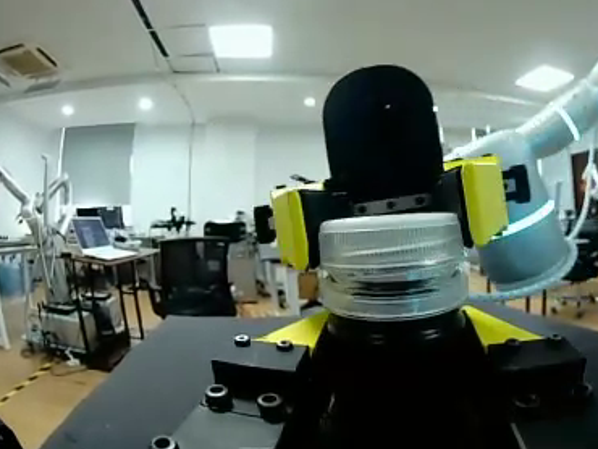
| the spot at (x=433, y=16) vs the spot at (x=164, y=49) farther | The spot at (x=164, y=49). |
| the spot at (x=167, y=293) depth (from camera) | 1.87 m. |
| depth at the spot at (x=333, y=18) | 2.19 m. |
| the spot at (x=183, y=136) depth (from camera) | 4.37 m. |
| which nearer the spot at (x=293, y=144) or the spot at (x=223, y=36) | The spot at (x=223, y=36). |
